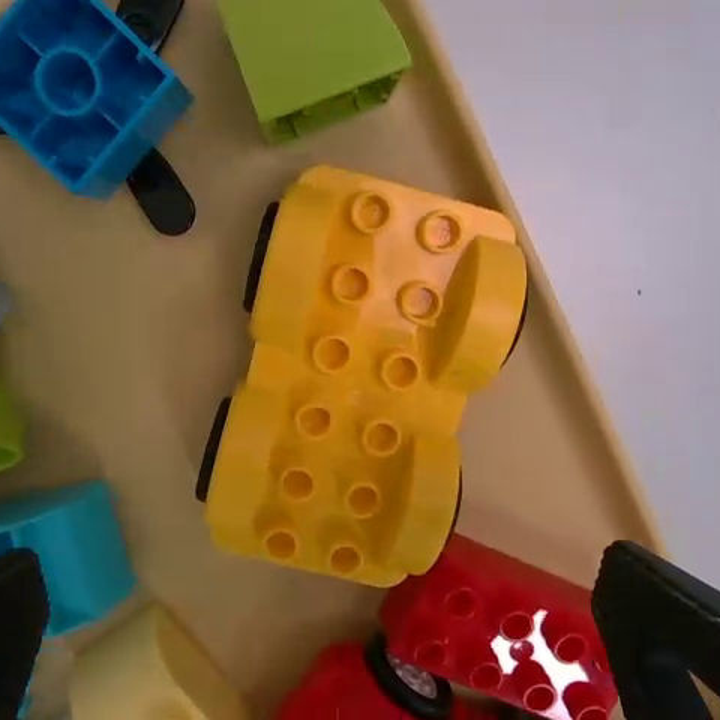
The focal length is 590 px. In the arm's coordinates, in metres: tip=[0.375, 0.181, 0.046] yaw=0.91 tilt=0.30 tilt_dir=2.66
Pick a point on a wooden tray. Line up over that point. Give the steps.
Wooden tray: pixel (120, 351)
Spot straight below the gripper: (331, 480)
Gap right in the picture ~ -0.058 m
Gap up in the picture ~ 0.028 m
Picture right, in the arm's axes = (cos(yaw), sin(yaw)) = (cos(0.91), sin(0.91)) = (0.614, 0.790)
Picture up, in the arm's axes = (-sin(yaw), cos(yaw)) = (-0.790, 0.614)
Move = gap right * picture right + gap up * picture up = -0.058 * (0.614, 0.790) + 0.028 * (-0.790, 0.614) = (-0.058, -0.029) m
New position = tip + move = (0.375, 0.181) + (-0.058, -0.029) = (0.317, 0.152) m
Distance to move = sqrt((-0.058)**2 + (-0.029)**2) = 0.065 m
Lined up already (within 0.02 m)? 0.065 >= 0.02, so no
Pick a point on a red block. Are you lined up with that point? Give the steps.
Red block: pixel (497, 626)
Spot straight below the gripper: (331, 480)
Gap right in the picture ~ 0.042 m
Gap up in the picture ~ -0.042 m
Picture right, in the arm's axes = (cos(yaw), sin(yaw)) = (cos(0.91), sin(0.91)) = (0.614, 0.790)
Picture up, in the arm's axes = (-sin(yaw), cos(yaw)) = (-0.790, 0.614)
Move = gap right * picture right + gap up * picture up = 0.042 * (0.614, 0.790) + (-0.042) * (-0.790, 0.614) = (0.059, 0.007) m
New position = tip + move = (0.375, 0.181) + (0.059, 0.007) = (0.434, 0.188) m
Distance to move = sqrt(0.059**2 + 0.007**2) = 0.059 m
Lined up (within 0.02 m)? 0.059 >= 0.02, so no
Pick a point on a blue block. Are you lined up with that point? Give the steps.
Blue block: pixel (60, 74)
Spot straight below the gripper: (331, 480)
Gap right in the picture ~ -0.057 m
Gap up in the picture ~ 0.089 m
Picture right, in the arm's axes = (cos(yaw), sin(yaw)) = (cos(0.91), sin(0.91)) = (0.614, 0.790)
Picture up, in the arm's axes = (-sin(yaw), cos(yaw)) = (-0.790, 0.614)
Move = gap right * picture right + gap up * picture up = -0.057 * (0.614, 0.790) + 0.089 * (-0.790, 0.614) = (-0.105, 0.010) m
New position = tip + move = (0.375, 0.181) + (-0.105, 0.010) = (0.270, 0.191) m
Distance to move = sqrt((-0.105)**2 + 0.010**2) = 0.105 m
Lined up (within 0.02 m)? 0.105 >= 0.02, so no
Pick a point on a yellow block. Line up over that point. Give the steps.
Yellow block: pixel (390, 296)
Spot straight below the gripper: (331, 480)
Gap right in the picture ~ 0.013 m
Gap up in the picture ~ 0.044 m
Picture right, in the arm's axes = (cos(yaw), sin(yaw)) = (cos(0.91), sin(0.91)) = (0.614, 0.790)
Picture up, in the arm's axes = (-sin(yaw), cos(yaw)) = (-0.790, 0.614)
Move = gap right * picture right + gap up * picture up = 0.013 * (0.614, 0.790) + 0.044 * (-0.790, 0.614) = (-0.027, 0.037) m
New position = tip + move = (0.375, 0.181) + (-0.027, 0.037) = (0.348, 0.218) m
Distance to move = sqrt((-0.027)**2 + 0.037**2) = 0.046 m
Lined up already (within 0.02 m)? 0.046 >= 0.02, so no
